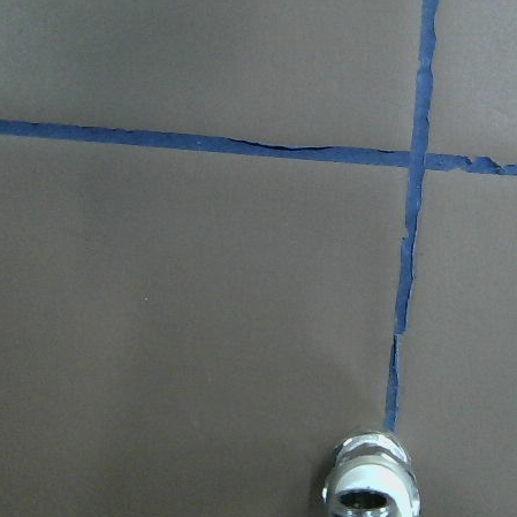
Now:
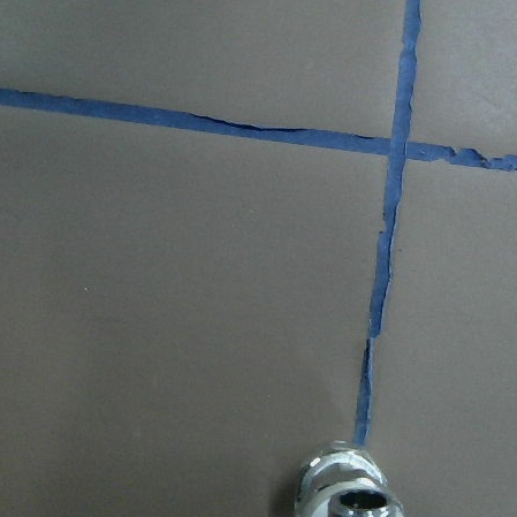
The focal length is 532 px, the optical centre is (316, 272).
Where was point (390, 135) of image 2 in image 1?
[410, 148]
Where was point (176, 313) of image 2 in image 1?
[224, 317]
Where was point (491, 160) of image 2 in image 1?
[504, 167]
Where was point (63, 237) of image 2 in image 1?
[125, 254]
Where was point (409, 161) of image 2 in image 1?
[428, 172]
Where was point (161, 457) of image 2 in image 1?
[217, 442]
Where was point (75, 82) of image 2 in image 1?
[126, 115]
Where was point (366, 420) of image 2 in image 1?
[395, 408]
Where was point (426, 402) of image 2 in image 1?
[449, 391]
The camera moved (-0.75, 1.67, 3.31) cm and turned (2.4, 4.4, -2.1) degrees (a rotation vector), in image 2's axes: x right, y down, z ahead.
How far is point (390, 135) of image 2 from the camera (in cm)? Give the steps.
Same point in image 1: (410, 148)
Lens distortion: small
Corrected for the turn = (410, 148) rotated by (-2.4, -4.4, 2.1) degrees = (372, 175)
Parallax in y = 175 − 135 = 40 px
Pixels from centre = 175 − 272 = -97 px
Depth = (focal length × move down − pixels from centre × move ahead) / parallax = (532 × 1.67 − (-97) × 3.31) / 40 = (888.44 − (-321.07)) / 40 = 1209.51 / 40 = 30.2 cm
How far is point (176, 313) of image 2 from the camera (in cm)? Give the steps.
Same point in image 1: (224, 317)
Lens distortion: small
Corrected for the turn = (224, 317) rotated by (-2.4, -4.4, 2.1) degrees = (179, 336)
Parallax in y = 336 − 313 = 23 px
Pixels from centre = 336 − 272 = 64 px
Depth = (focal length × move down − pixels from centre × move ahead) / parallax = (532 × 1.67 − 64 × 3.31) / 23 = (888.44 − 211.84) / 23 = 676.6 / 23 = 29.4 cm
